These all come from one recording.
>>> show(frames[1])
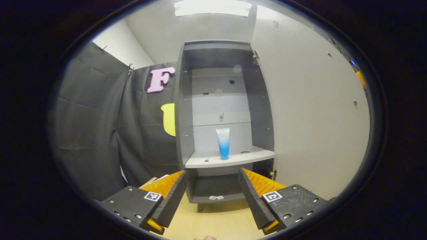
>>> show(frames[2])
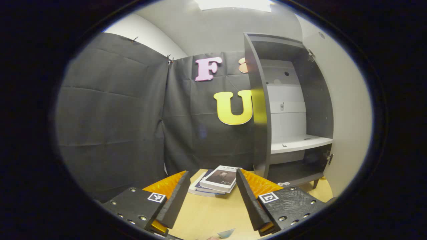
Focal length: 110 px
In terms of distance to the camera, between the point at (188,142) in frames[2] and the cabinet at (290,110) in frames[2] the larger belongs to the point at (188,142) in frames[2].
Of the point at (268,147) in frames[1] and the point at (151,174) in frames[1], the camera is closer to the point at (268,147) in frames[1].
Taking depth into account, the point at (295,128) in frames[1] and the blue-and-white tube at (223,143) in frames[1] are 27 centimeters apart.
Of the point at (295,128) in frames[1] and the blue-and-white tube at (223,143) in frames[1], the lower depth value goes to the point at (295,128) in frames[1].
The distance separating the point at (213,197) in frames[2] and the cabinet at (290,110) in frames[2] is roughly 79 centimeters.
